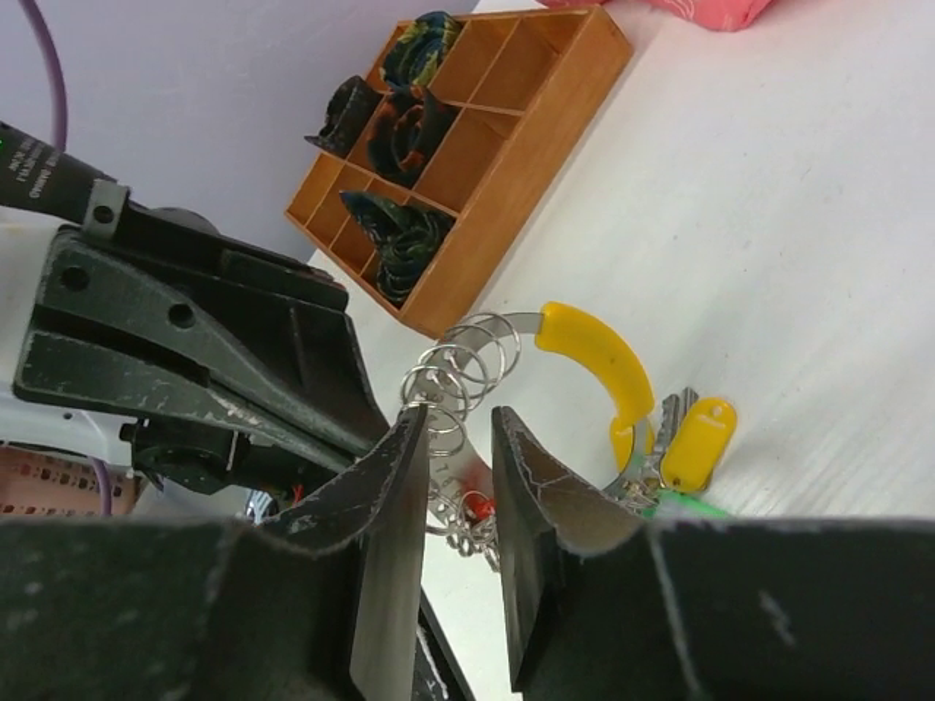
How deep is the yellow clip at pixel <699, 444> relative to the fingertips, in the gripper's pointing direction in centimeters? -> 5.0
How far is the yellow clip at pixel <699, 444> laterally from where the fingertips are in centimeters? -> 10.9 to the right
